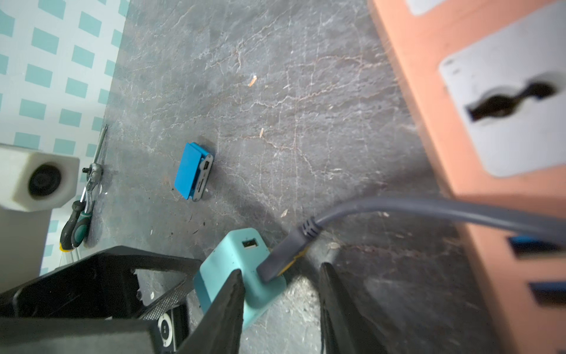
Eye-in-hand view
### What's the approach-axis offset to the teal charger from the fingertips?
1.2 cm

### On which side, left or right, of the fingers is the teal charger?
left

